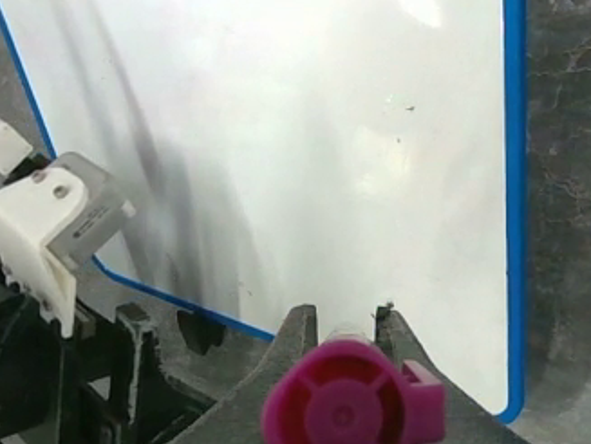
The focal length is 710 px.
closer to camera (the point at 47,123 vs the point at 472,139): The point at 472,139.
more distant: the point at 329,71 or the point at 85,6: The point at 85,6.
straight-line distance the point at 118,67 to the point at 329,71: 12 centimeters.
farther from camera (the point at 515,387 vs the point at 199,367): The point at 199,367.
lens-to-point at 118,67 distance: 34 centimeters.
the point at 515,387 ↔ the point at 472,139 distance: 11 centimeters.
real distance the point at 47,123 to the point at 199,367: 17 centimeters.
